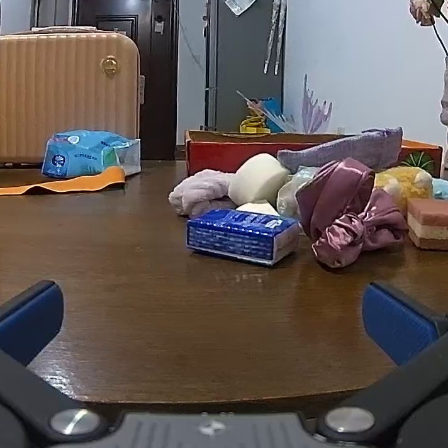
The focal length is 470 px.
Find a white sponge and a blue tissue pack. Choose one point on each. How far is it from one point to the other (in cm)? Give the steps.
White sponge: at (260, 179), depth: about 43.9 cm
Blue tissue pack: at (228, 233), depth: about 34.7 cm
Gap in the image plane: about 5.0 cm
Depth gap = 43.9 - 34.7 = 9.2 cm
Straight-line distance = sqrt(gap in the image plane^2 + depth gap^2) = sqrt(5.0^2 + 9.2^2) = 10.5 cm
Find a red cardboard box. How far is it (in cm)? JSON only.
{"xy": [207, 151], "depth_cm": 53.5}
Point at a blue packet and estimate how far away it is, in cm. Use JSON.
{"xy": [75, 154], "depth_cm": 68.7}
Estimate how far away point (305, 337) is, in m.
0.23
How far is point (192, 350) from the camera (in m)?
0.22
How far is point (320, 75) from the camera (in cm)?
258.6
